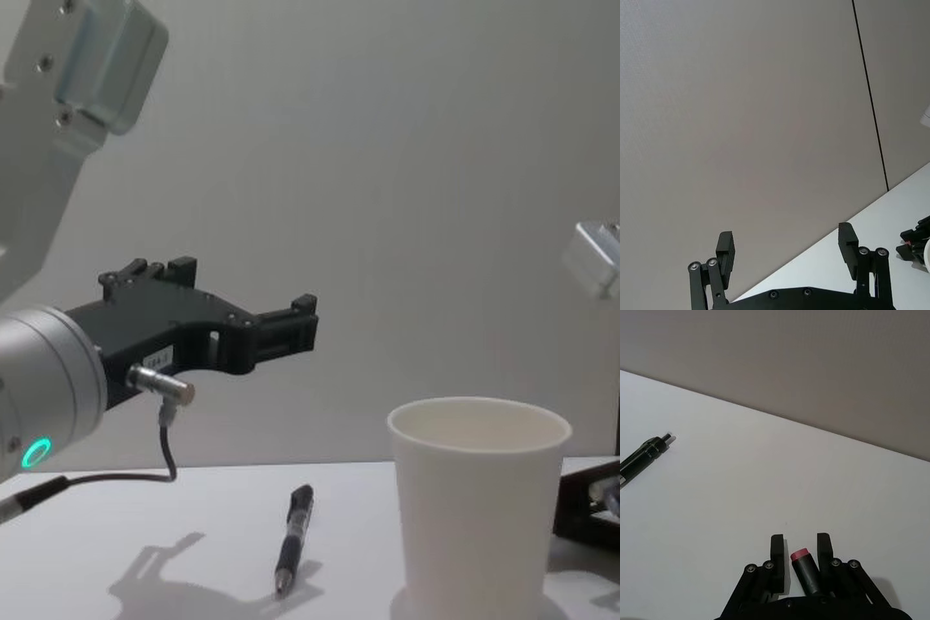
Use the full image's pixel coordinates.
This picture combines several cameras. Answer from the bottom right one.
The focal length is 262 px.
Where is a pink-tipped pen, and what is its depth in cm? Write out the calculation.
Pixel: (804, 570)
Endpoints: (798, 578), (817, 569)
Size in the image = sqrt((817 - 798)^2 + (578 - 569)^2) = 21 px
Actual size ≈ 1.3 cm
Distance from the camera = focal length * actual size / size in the image = 262 * 1.3 / 21 = 16.2 cm
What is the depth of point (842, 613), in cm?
10.1
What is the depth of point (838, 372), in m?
0.210
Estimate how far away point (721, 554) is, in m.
0.185
